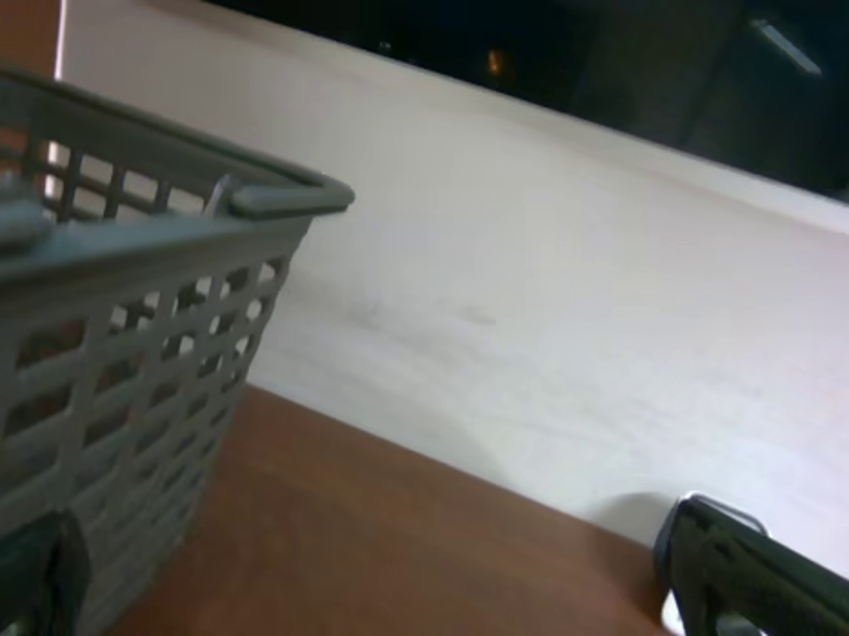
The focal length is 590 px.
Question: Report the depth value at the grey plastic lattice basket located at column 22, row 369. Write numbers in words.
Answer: One hundred fifty-nine millimetres

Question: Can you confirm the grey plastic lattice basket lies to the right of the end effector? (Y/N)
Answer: N

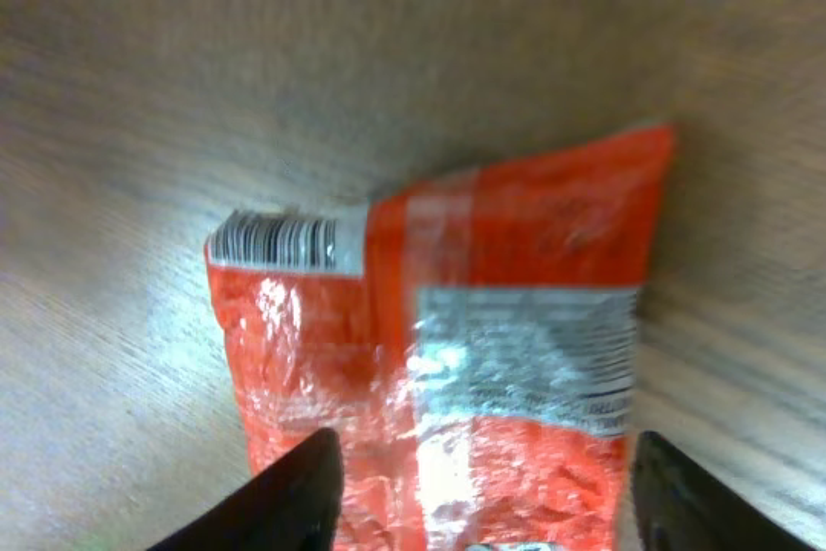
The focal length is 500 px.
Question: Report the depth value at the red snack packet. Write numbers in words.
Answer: Ninety-eight millimetres

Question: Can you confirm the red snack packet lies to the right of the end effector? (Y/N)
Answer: N

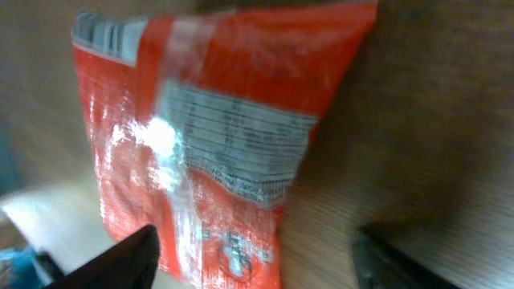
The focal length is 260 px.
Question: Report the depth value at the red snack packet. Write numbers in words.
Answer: Ninety-two millimetres

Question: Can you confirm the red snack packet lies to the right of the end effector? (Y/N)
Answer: N

